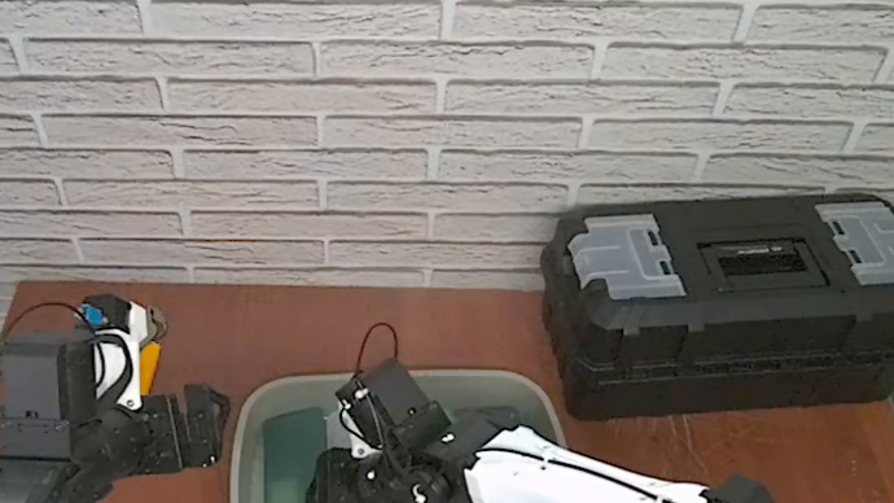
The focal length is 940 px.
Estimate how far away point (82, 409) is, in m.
0.658
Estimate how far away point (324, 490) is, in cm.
86.4
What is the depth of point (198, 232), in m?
1.198
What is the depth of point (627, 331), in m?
0.978
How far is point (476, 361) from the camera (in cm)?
116.7
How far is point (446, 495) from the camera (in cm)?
72.5
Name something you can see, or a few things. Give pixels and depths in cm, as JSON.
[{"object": "black plastic toolbox", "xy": [670, 310], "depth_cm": 98.6}]
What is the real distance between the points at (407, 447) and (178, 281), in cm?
58.9
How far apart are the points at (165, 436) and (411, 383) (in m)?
0.205
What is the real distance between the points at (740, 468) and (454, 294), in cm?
42.0
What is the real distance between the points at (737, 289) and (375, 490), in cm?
45.9
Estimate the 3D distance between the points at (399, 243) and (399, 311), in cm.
8.9
